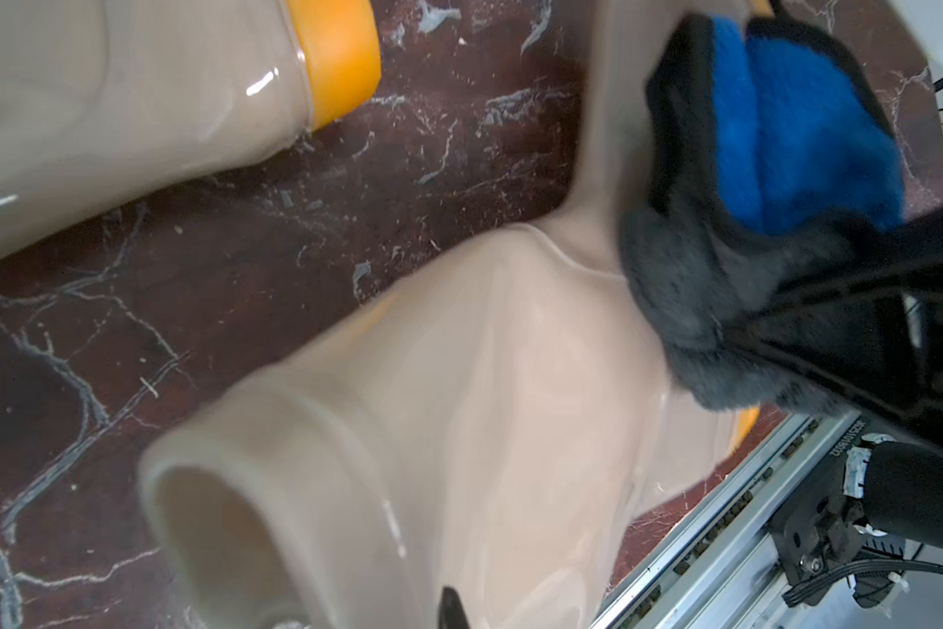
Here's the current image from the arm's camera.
> Camera distance of the blue cloth (mm)?
Around 167 mm
> For my lab report, what is the width of the blue cloth (mm)?
Around 59 mm
